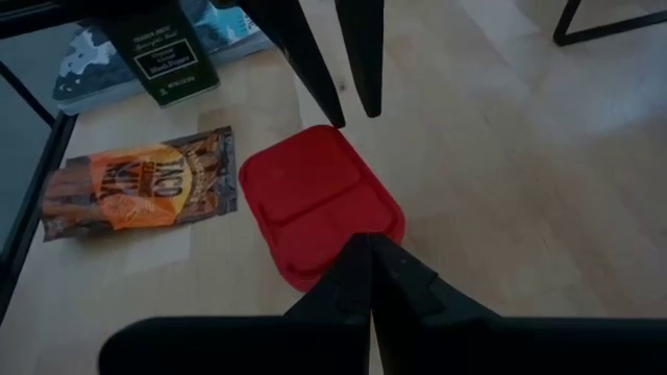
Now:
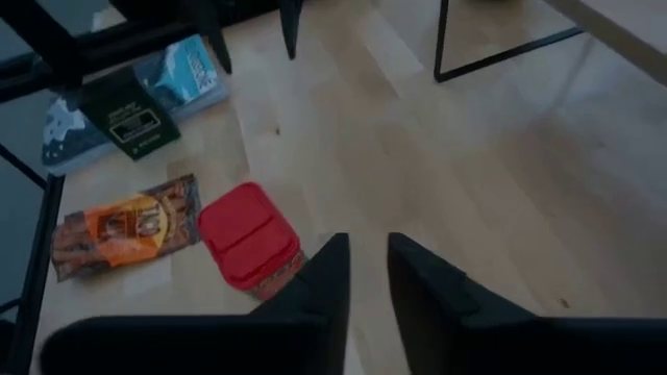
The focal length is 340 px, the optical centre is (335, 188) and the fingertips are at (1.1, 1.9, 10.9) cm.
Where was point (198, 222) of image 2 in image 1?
[241, 177]
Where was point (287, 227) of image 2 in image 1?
[387, 197]
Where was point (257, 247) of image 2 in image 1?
[337, 223]
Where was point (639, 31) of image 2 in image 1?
out of view
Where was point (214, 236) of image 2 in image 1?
[265, 200]
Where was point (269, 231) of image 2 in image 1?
[356, 200]
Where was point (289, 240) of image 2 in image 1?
[392, 216]
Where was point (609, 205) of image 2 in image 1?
out of view
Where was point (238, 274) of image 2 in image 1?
[301, 263]
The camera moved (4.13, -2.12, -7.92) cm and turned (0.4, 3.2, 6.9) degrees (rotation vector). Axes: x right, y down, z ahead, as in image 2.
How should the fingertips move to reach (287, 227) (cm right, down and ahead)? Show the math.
In image 1: (387, 197)
Lens distortion: small
Without the rotation = (387, 197) rotated by (-0.4, -3.2, -6.9) degrees = (369, 194)
Shift in x = 369 - 287 = 82 px
Pixels from centre = 369 - 335 = 34 px
Depth = (focal length × move right - pixels from centre × move ahead) / shift = (340 × 4.13 - 34 × (-7.92)) / 82 = (1404.2 - (-269.28)) / 82 = 1673.48 / 82 = 20.4 cm
Right of the camera = (x - centre x) × depth / focal length = (287 - 335) × 20.4 / 340 = -2.9 cm
Down from the camera = (y - centre y) × depth / focal length = (227 - 188) × 20.4 / 340 = 2.3 cm
From the fingertips = (right, down, depth) - fingertips = (-2.9, 2.3, 20.4) - (1.1, 1.9, 10.9) = (-4.0, 0.4, 9.5) cm
Between the fingers? no
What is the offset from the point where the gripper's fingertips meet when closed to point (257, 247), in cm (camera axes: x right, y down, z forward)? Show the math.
In image 1: (337, 223)
Lens distortion: small
Without the rotation = (337, 223) rotated by (-0.4, -3.2, -6.9) degrees = (322, 226)
Shift in x = 322 - 257 = 65 px
Pixels from centre = 322 - 335 = -13 px
Depth = (focal length × move right - pixels from centre × move ahead) / shift = (340 × 4.13 - (-13) × (-7.92)) / 65 = (1404.2 - 102.96) / 65 = 1301.24 / 65 = 20.0 cm
Right of the camera = (x - centre x) × depth / focal length = (257 - 335) × 20.0 / 340 = -4.6 cm
Down from the camera = (y - centre y) × depth / focal length = (247 - 188) × 20.0 / 340 = 3.5 cm
From the fingertips = (right, down, depth) - fingertips = (-4.6, 3.5, 20.0) - (1.1, 1.9, 10.9) = (-5.7, 1.6, 9.1) cm
Between the fingers? no
